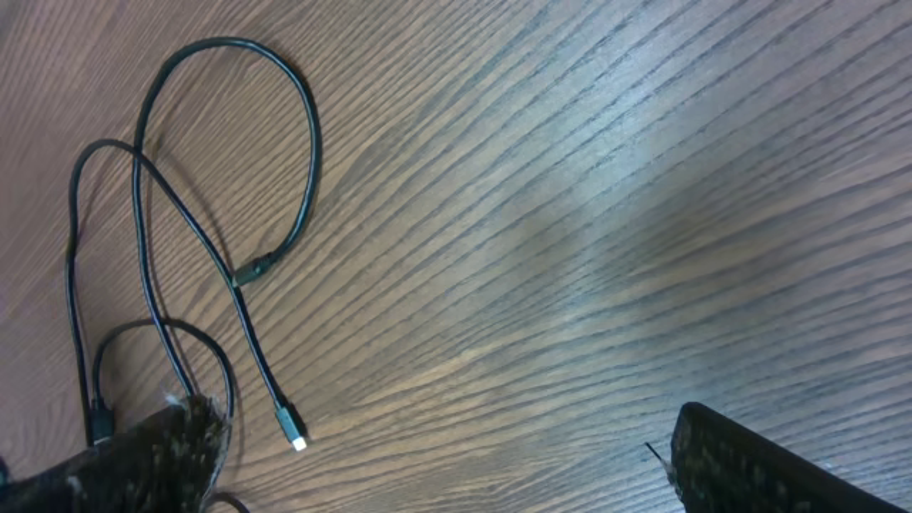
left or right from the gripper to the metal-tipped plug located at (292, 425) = left
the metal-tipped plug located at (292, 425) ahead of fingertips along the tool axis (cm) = 15.6
